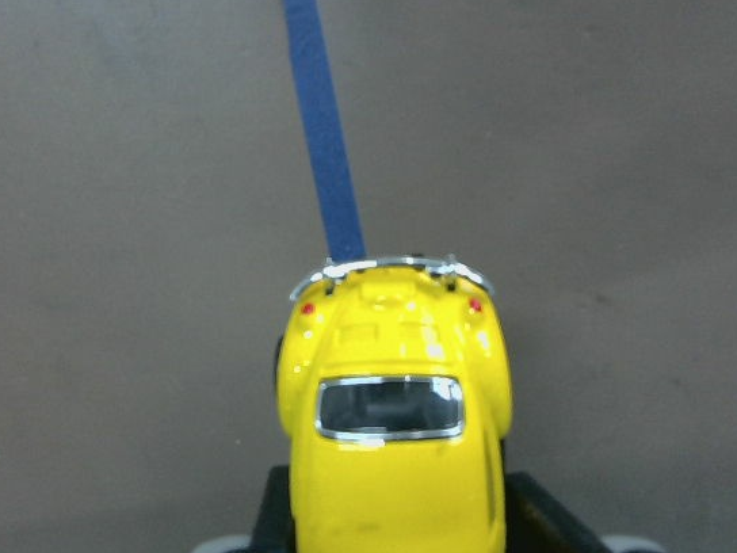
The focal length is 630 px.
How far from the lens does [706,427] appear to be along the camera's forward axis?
0.179m

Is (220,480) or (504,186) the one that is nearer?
(504,186)

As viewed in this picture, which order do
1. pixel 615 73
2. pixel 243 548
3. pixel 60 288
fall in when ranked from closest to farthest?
pixel 243 548 → pixel 615 73 → pixel 60 288

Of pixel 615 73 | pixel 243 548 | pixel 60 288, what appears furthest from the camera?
pixel 60 288

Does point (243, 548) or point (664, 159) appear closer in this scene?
point (243, 548)

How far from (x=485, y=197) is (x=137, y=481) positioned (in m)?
0.137

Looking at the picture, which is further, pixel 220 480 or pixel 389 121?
pixel 220 480

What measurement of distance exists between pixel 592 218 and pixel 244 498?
0.132 meters

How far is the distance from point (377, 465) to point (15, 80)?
5.89 inches

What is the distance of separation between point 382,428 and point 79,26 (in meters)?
0.140

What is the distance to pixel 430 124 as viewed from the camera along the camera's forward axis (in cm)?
16.9

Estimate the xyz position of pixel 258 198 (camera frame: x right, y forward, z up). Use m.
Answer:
(-0.031, 0.176, 0.022)

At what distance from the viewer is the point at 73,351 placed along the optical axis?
0.620ft

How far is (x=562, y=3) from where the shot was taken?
161 mm

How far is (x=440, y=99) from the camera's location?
167 millimetres

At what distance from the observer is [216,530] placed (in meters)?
0.196

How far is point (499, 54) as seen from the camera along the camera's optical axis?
0.164 metres

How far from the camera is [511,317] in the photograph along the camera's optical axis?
177 millimetres

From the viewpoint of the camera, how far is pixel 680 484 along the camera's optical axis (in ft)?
0.598

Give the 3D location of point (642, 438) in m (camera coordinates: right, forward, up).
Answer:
(0.079, 0.180, -0.046)

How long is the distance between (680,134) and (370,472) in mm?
121

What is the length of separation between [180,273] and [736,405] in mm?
162

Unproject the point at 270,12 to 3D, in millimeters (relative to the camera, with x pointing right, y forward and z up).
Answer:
(-26, 167, 71)
